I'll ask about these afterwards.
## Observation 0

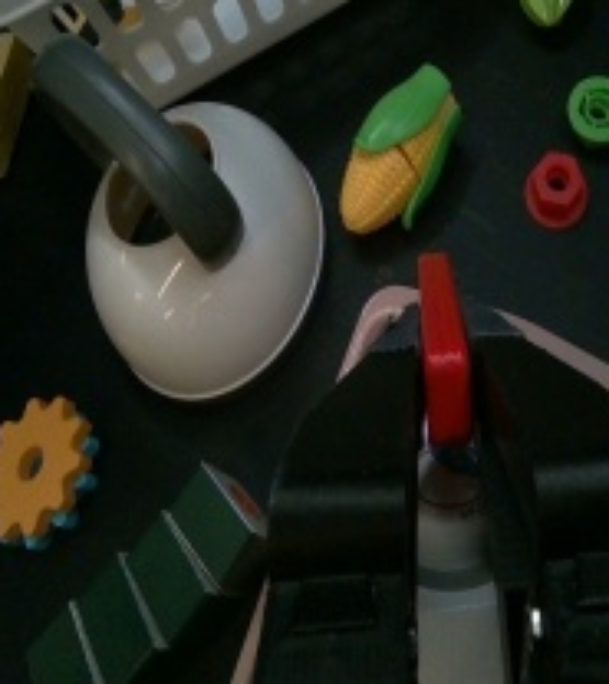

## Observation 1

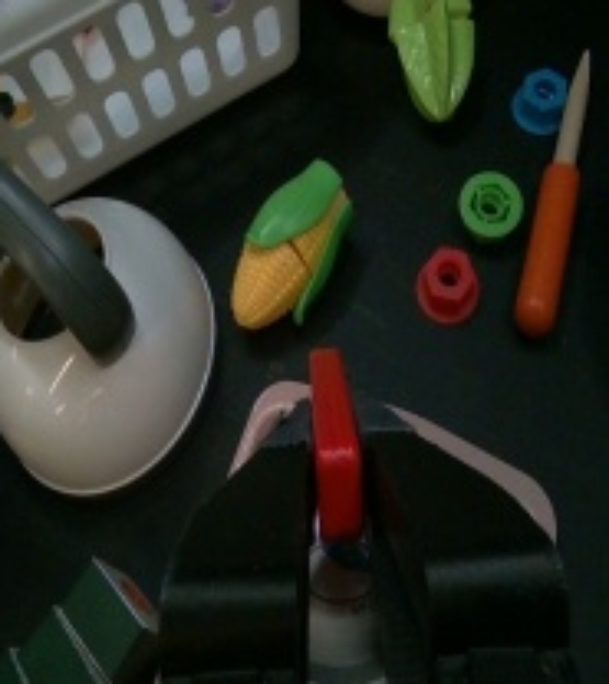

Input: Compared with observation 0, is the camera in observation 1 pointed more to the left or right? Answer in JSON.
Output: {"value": "right"}
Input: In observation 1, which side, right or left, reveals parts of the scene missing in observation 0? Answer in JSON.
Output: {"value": "right"}
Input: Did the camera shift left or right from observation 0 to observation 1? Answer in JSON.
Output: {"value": "right"}
